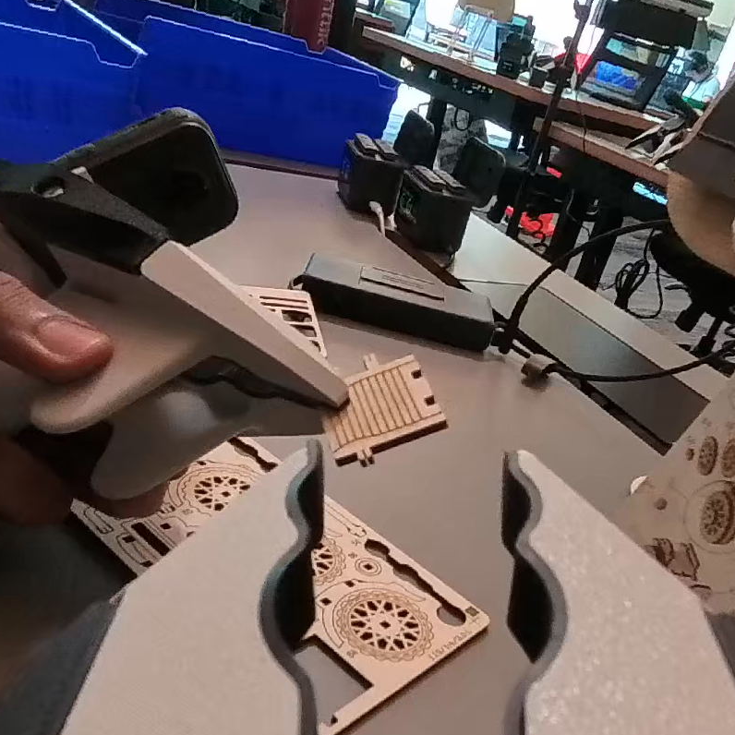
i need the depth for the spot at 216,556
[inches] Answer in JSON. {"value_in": 3.9}
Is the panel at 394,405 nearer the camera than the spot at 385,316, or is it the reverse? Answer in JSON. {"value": "panel at 394,405"}
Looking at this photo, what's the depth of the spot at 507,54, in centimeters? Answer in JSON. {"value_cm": 267.9}
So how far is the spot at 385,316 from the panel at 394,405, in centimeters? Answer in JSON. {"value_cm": 32.2}
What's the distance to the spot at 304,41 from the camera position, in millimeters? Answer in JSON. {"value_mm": 1123}
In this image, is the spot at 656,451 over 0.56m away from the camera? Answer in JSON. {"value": false}
